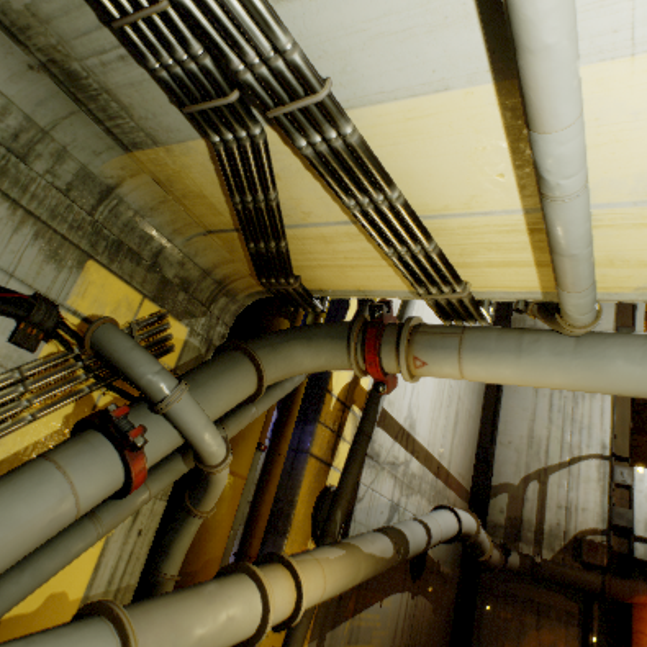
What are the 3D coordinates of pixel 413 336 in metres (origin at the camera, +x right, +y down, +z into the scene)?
(0.83, 0.11, 4.93)

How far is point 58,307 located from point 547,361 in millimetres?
3860

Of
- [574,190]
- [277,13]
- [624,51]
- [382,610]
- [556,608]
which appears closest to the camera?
[624,51]

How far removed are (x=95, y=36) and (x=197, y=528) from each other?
4050 mm

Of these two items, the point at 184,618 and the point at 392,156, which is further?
the point at 184,618

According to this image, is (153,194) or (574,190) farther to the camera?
(153,194)

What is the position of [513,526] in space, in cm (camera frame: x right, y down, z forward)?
(508, 542, 1462)

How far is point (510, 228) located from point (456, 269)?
709 millimetres

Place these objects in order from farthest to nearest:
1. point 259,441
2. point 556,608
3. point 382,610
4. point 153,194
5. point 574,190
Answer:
1. point 556,608
2. point 382,610
3. point 259,441
4. point 153,194
5. point 574,190

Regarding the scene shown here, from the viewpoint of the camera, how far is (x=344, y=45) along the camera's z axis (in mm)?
2585

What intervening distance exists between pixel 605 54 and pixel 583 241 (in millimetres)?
1127

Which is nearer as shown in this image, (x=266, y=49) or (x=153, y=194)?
(x=266, y=49)

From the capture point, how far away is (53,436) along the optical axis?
396cm

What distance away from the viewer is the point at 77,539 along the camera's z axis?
3.77 m

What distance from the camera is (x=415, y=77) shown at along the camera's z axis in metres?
2.67

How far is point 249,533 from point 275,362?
2547mm

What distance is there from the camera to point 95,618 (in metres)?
3.25

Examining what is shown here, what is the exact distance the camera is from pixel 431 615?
1249 centimetres

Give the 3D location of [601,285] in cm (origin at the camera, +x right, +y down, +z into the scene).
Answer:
(205, -29, 395)

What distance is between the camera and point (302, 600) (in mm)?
4790

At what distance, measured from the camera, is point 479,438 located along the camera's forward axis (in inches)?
623

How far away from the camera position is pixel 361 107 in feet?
9.63

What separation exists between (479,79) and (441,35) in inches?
12.2
